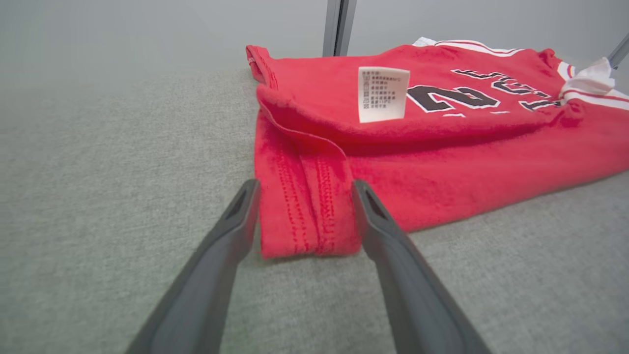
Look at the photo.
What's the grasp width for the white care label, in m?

~0.027 m

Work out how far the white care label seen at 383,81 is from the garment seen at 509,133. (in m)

~0.107 m

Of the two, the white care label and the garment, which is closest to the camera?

The white care label

